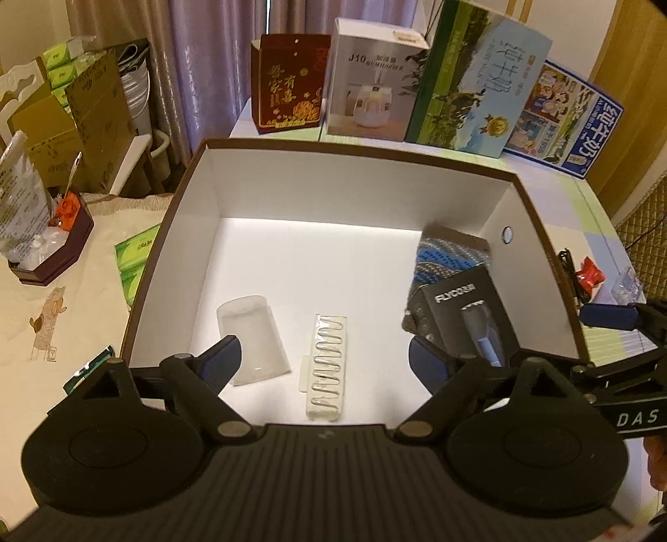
**Question:** i need the depth for the spot at pixel column 246, row 51
Tell me briefly.
**Answer:** Looks like 109.2 centimetres.

**Question:** Who is nearer to the camera, the spot at pixel column 126, row 219 or the spot at pixel column 265, row 13? Tell me briefly.
**Answer:** The spot at pixel column 126, row 219 is in front.

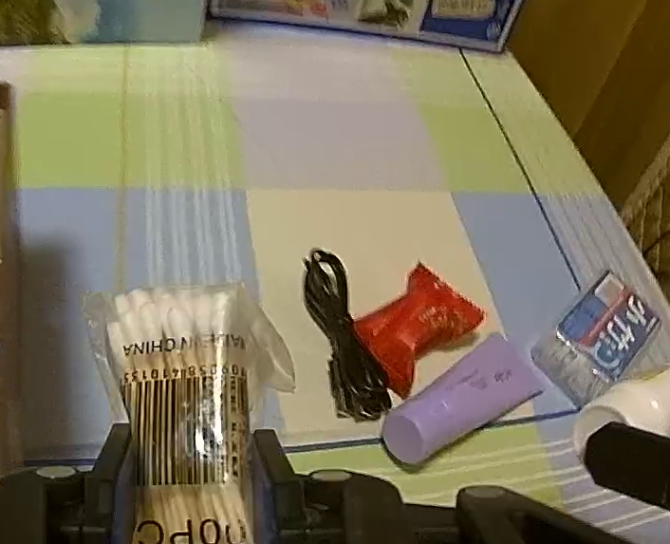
**Question:** i need the depth for the spot at pixel column 472, row 159
Tell me briefly.
**Answer:** Looks like 52.7 centimetres.

**Question:** Who is nearer to the camera, the spot at pixel column 539, row 384 or the spot at pixel column 513, row 111? Tell me briefly.
**Answer:** The spot at pixel column 539, row 384 is in front.

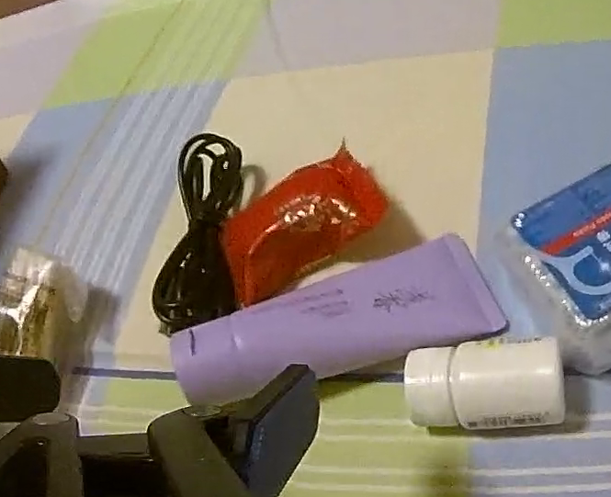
**Question:** i need the depth for the spot at pixel column 78, row 17
Tell me briefly.
**Answer:** Looks like 49.7 centimetres.

**Question:** Who is nearer to the camera, the spot at pixel column 126, row 175 or the spot at pixel column 591, row 423? Tell me briefly.
**Answer:** The spot at pixel column 591, row 423 is in front.

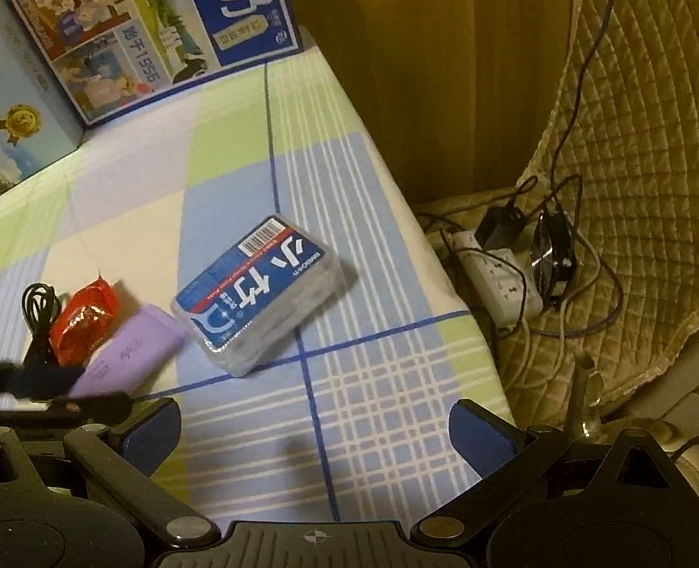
**Question:** i need the depth for the spot at pixel column 220, row 386
Tell me briefly.
**Answer:** Looks like 23.0 centimetres.

**Question:** Who is nearer to the camera, the spot at pixel column 488, row 418 or the spot at pixel column 388, row 331? Tell me briefly.
**Answer:** The spot at pixel column 488, row 418 is in front.

